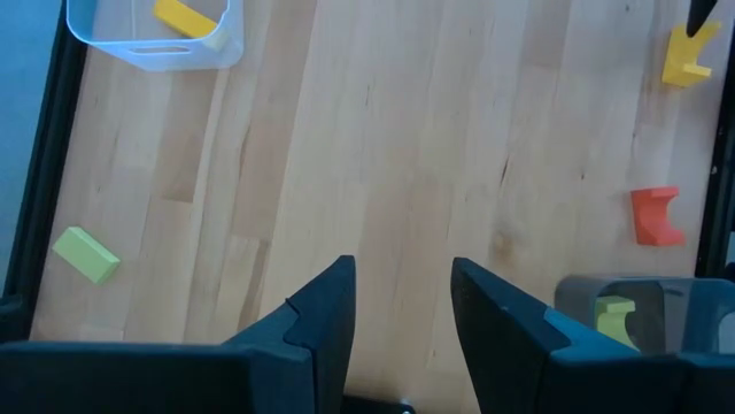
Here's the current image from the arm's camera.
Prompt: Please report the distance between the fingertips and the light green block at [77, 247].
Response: 423 mm

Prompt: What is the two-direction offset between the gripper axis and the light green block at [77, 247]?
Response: left: 320 mm, then down: 113 mm

